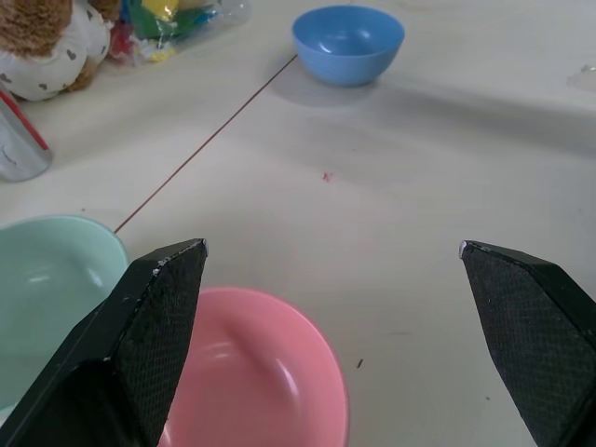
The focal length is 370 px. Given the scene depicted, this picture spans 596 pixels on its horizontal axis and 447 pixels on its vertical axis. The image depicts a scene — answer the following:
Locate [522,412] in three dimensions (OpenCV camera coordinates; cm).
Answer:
(4.6, 3.9, 7.5)

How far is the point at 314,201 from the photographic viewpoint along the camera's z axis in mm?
317

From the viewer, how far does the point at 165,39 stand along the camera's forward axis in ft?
1.452

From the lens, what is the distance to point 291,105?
400mm

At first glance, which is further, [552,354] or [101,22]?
[101,22]

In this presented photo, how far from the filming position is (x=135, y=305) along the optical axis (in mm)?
64

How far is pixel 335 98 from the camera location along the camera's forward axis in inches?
16.12

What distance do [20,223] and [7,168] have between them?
11.2 cm

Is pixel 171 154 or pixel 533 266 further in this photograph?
pixel 171 154

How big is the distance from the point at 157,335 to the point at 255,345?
0.163 metres

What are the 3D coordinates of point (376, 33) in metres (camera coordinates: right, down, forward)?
(0.092, -0.223, 0.425)

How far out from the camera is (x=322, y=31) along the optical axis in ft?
1.434

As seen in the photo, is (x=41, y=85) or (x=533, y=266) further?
(x=41, y=85)

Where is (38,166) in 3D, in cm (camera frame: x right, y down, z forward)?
(-23.4, -5.3, 32.8)

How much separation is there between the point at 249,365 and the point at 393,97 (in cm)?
32.7

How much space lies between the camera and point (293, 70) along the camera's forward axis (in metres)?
0.444

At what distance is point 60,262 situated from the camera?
0.801 feet

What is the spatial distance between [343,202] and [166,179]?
0.160 m

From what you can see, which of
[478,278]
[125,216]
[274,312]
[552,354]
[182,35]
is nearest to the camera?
[552,354]

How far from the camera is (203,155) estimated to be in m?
0.351

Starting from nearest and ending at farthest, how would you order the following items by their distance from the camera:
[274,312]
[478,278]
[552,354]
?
[552,354] < [478,278] < [274,312]

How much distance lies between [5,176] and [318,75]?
31.8 cm

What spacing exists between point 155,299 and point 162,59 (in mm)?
456
